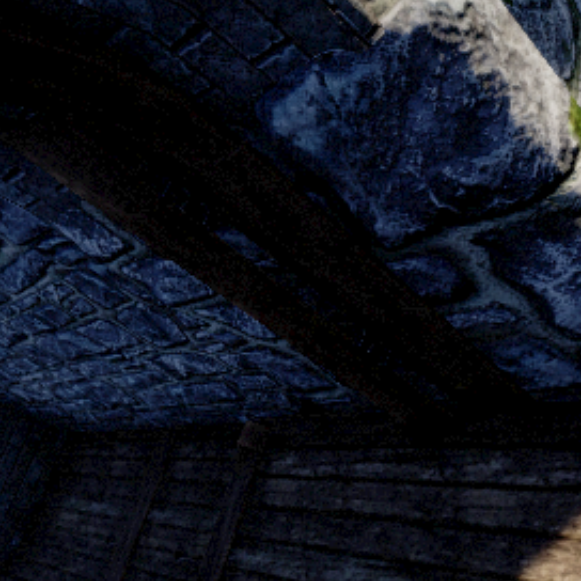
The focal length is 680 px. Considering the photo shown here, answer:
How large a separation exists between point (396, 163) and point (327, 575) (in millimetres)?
2623

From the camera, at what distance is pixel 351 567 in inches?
150

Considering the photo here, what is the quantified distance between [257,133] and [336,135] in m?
0.29

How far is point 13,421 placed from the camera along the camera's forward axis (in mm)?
8655

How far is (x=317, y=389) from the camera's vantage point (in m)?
4.31

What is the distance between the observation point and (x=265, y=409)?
568cm

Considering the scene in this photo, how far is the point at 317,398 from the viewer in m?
4.44

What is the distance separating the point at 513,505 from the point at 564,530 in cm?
30

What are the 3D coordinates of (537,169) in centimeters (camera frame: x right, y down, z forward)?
(78, -36, 224)

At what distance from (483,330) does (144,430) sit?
534 centimetres

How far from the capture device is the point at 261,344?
396cm

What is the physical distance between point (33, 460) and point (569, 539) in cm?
744

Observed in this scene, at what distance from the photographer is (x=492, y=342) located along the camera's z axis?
3142 millimetres

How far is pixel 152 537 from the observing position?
20.8 ft

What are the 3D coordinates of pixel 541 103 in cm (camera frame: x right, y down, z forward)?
(77, -55, 220)

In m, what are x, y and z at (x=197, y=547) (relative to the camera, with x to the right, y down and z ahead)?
(-0.82, 2.29, 5.76)

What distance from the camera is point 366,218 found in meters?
2.64
